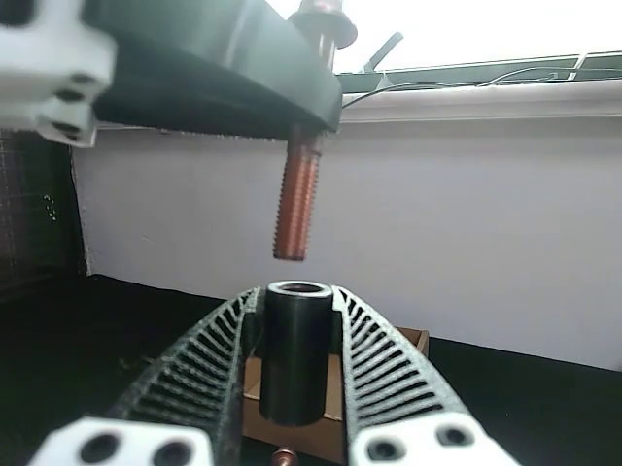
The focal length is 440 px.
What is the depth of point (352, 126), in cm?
51.1
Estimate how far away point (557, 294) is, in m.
0.45
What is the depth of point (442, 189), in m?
0.48
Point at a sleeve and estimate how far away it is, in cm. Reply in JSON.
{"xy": [295, 354], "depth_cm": 12.1}
